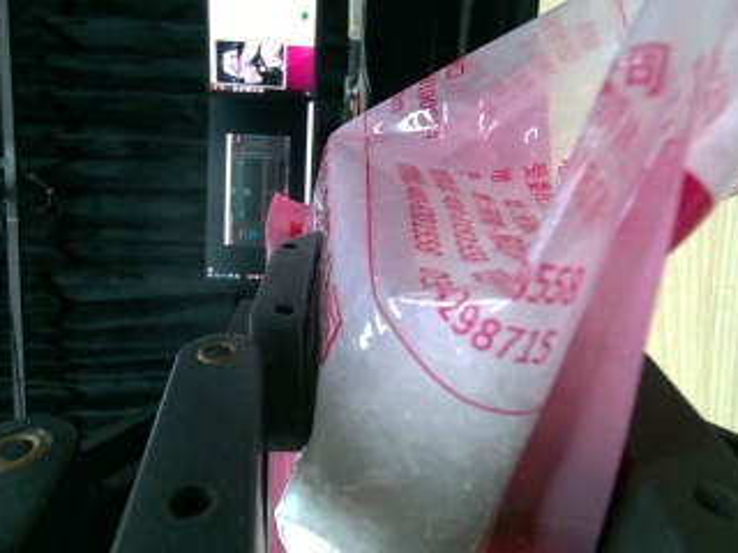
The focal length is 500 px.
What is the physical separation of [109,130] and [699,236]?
88.02 inches

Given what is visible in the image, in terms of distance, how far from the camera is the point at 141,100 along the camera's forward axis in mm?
2014

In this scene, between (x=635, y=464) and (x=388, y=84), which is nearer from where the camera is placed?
(x=635, y=464)

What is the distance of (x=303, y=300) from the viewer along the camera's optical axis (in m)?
0.088

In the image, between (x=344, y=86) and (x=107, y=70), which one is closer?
(x=344, y=86)

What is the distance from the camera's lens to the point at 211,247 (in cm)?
193.6

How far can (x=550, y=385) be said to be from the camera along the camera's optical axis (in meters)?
0.061

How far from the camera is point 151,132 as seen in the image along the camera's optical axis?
2038mm

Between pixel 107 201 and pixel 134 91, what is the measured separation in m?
0.476

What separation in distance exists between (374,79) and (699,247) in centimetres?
111.0

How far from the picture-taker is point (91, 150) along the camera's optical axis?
204.8 centimetres

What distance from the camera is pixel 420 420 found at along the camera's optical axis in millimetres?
67

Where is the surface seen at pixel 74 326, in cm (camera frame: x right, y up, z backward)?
(-130.9, -22.1, -216.6)

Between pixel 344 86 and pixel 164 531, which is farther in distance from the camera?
pixel 344 86

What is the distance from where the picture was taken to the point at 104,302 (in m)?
2.153

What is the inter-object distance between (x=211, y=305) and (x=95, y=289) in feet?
1.686

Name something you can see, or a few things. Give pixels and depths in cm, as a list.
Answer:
- bag (467,300): 6.5 cm

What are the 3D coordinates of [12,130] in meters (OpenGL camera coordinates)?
(-1.490, 0.613, -2.018)
